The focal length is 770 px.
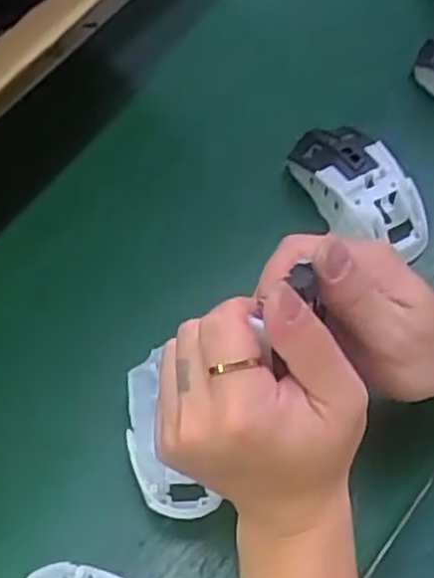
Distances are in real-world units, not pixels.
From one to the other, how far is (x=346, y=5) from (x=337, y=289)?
414 millimetres

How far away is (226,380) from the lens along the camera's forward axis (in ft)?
1.05

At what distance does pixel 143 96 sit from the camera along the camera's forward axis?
57.3 cm

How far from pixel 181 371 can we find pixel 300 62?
393mm

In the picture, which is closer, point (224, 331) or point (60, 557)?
point (224, 331)

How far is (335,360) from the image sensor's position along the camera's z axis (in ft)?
1.08

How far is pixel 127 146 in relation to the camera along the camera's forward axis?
555mm

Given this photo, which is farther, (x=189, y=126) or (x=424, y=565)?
(x=189, y=126)

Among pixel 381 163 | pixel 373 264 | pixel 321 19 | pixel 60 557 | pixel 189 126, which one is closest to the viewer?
pixel 373 264

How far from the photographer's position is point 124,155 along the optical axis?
1.819ft

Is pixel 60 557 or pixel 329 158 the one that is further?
pixel 329 158

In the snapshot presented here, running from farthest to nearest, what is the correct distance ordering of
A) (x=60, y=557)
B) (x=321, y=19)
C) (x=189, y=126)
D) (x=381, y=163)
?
1. (x=321, y=19)
2. (x=189, y=126)
3. (x=381, y=163)
4. (x=60, y=557)

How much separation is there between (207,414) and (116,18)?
0.40 metres

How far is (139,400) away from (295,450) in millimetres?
150

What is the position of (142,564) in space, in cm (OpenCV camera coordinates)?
(-4.2, 15.7, 42.5)

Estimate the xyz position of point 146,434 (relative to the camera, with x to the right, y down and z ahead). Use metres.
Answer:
(-0.041, 0.084, 0.439)

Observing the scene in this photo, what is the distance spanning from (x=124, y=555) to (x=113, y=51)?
384 millimetres

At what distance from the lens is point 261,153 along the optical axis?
24.41 inches

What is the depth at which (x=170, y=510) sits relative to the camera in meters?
0.40

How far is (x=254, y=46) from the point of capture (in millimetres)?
640

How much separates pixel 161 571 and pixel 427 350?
194 millimetres

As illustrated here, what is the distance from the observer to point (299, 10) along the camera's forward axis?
2.219ft

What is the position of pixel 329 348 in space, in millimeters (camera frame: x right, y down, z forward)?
(48, 26, 327)
